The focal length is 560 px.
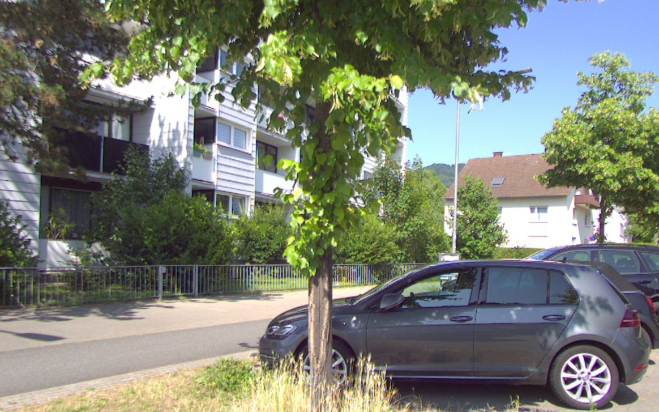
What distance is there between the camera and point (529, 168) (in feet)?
195

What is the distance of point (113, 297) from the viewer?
12247 millimetres

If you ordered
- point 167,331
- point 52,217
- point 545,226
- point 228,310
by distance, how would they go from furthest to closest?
1. point 545,226
2. point 52,217
3. point 228,310
4. point 167,331

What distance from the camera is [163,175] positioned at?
16.5 meters

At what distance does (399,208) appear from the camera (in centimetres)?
2387

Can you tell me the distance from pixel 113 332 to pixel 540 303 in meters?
6.29

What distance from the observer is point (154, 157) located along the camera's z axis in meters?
19.9

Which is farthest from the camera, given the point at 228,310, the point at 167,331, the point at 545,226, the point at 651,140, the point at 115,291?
the point at 545,226

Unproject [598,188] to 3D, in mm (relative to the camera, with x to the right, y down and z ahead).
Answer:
(6060, -342, 13075)

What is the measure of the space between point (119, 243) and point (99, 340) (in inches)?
271

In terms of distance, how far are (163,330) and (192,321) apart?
3.70ft

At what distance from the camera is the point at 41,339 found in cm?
772

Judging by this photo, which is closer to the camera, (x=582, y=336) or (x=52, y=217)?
(x=582, y=336)

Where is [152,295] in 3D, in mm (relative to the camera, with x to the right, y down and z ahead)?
(-4244, 2055, 13121)

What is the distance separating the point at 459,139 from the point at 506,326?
1522 cm

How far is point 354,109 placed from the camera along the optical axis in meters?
3.61

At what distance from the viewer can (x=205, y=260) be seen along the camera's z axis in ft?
48.4

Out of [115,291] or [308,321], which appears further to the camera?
[115,291]

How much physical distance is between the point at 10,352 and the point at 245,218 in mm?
4717

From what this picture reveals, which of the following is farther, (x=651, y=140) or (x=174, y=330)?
(x=651, y=140)

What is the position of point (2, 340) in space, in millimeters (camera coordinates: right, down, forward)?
(-4546, 1792, 7487)

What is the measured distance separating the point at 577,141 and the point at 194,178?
40.9 ft

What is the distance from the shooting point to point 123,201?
51.3ft
